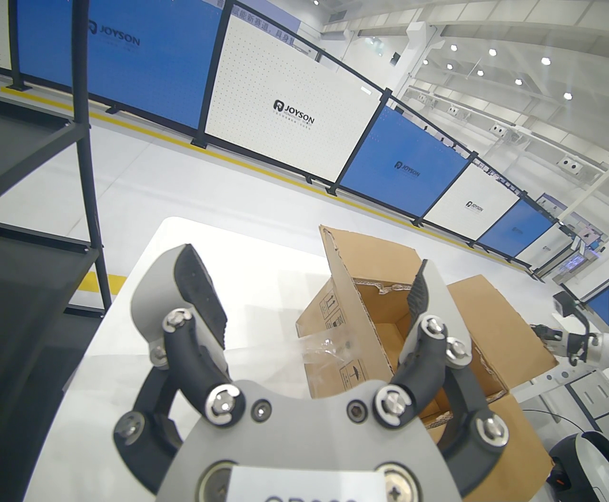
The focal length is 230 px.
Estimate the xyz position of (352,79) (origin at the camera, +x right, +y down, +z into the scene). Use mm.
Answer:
(413, -1615, 2066)

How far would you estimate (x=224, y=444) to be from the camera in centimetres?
5.5

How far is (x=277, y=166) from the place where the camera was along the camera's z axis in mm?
2437

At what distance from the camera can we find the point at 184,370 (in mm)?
70

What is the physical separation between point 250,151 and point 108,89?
1.270 m

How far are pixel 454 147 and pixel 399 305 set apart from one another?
2824 millimetres

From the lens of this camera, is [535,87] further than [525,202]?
Yes

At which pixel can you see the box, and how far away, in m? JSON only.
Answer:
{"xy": [381, 295], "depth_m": 0.483}

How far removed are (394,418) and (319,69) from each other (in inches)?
93.67

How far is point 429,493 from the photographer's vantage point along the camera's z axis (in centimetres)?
4.8

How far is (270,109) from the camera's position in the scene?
2031 mm

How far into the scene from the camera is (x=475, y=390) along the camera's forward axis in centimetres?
7.5

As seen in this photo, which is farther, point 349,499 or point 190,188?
point 190,188

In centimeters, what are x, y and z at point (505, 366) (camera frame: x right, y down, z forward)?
(36.5, 21.4, 39.8)

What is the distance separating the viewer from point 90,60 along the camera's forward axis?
1590mm

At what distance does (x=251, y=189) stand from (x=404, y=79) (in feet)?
15.722

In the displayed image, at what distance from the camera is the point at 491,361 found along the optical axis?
0.407 meters

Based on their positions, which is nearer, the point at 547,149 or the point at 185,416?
the point at 185,416
